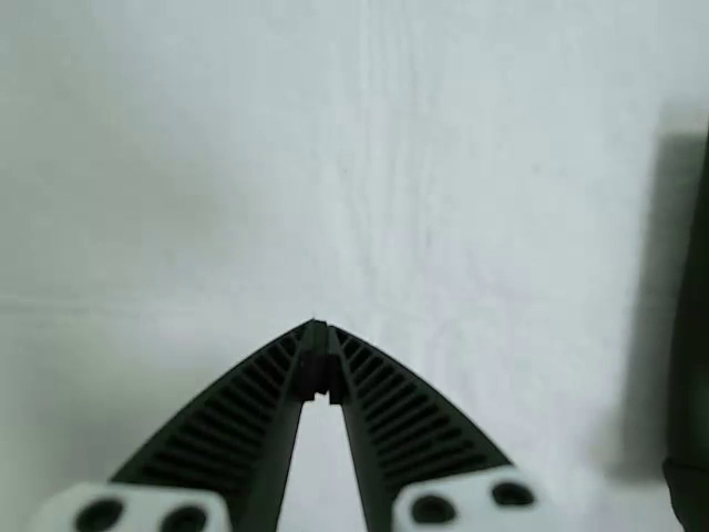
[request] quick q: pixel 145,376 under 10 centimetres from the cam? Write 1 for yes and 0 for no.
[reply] 0
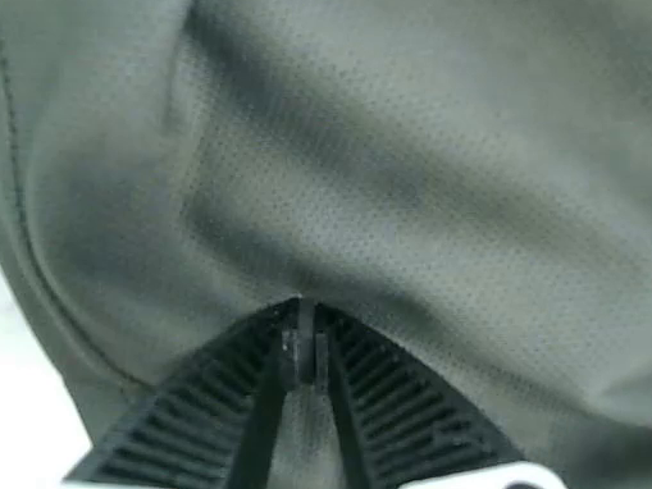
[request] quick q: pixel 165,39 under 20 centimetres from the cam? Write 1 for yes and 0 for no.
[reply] 1
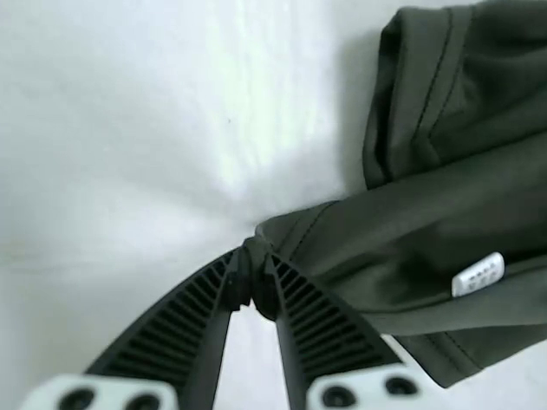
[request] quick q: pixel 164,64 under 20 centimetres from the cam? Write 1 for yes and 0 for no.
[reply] 1
